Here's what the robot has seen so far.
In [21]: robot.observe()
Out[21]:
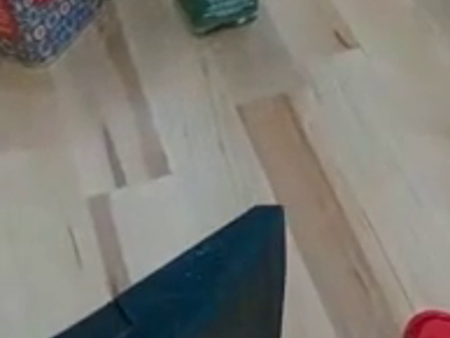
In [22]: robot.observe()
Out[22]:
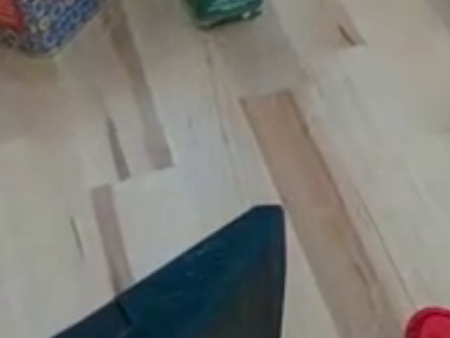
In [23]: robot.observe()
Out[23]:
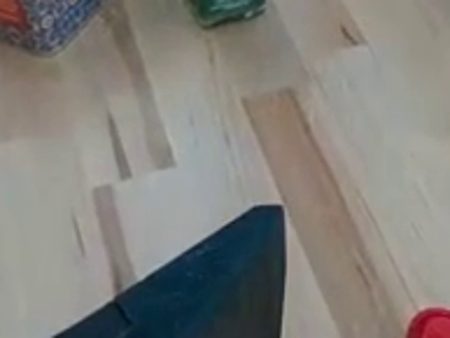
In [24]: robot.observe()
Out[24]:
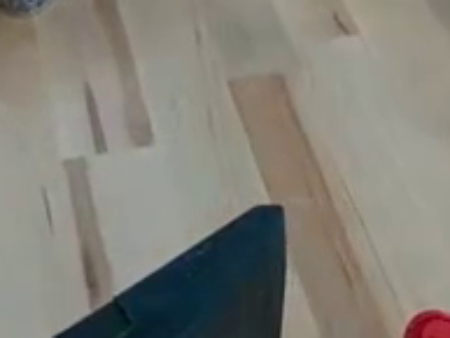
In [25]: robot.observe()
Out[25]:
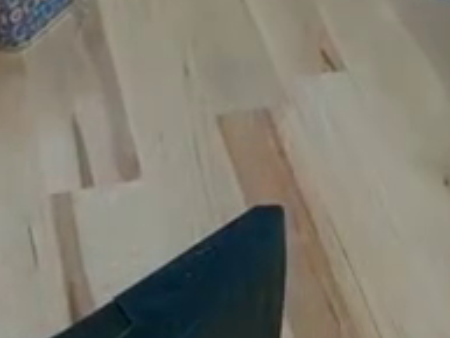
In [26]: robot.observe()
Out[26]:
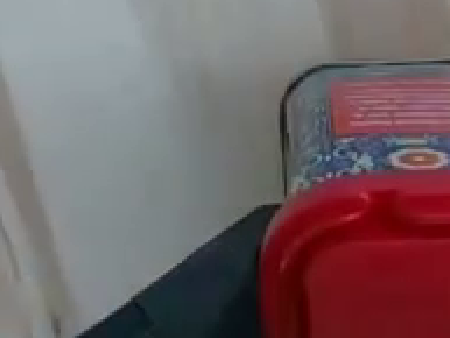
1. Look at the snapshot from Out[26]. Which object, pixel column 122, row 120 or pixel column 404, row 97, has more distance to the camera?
Pixel column 122, row 120 is the more distant one.
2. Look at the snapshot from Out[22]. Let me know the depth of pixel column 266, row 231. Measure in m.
Roughly 0.097 m from the viewpoint.
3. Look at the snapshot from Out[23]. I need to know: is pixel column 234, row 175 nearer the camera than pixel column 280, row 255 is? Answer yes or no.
No.
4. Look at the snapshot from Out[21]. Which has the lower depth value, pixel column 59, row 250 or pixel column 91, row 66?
Pixel column 59, row 250, I think.
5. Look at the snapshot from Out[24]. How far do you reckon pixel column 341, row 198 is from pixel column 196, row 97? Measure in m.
My estimate is 0.094 m.
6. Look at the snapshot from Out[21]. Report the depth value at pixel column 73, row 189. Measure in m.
0.400 m.
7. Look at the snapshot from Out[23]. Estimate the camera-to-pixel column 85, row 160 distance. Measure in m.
Looks like 0.408 m.
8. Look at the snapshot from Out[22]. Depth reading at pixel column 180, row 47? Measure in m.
About 0.454 m from the camera.
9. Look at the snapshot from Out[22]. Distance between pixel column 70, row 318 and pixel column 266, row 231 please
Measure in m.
Just about 0.274 m.
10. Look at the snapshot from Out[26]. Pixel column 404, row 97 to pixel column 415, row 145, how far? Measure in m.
They're about 0.031 m apart.
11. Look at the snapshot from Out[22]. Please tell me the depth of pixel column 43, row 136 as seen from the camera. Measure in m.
Roughly 0.418 m from the viewpoint.
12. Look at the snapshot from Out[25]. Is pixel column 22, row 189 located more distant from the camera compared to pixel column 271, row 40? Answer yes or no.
No.
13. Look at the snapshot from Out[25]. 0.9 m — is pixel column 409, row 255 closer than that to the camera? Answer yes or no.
Yes.
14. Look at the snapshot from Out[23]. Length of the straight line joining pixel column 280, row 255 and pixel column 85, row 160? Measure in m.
About 0.316 m, straight-line.
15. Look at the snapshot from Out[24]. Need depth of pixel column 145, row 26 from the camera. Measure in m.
0.429 m.
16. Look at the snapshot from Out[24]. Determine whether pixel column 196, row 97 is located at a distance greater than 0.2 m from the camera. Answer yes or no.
Yes.
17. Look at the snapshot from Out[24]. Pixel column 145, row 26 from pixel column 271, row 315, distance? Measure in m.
~0.349 m
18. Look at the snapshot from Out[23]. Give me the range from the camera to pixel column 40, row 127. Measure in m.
The camera is 0.421 m from pixel column 40, row 127.
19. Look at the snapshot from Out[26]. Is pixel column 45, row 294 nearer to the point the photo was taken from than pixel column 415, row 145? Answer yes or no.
No.
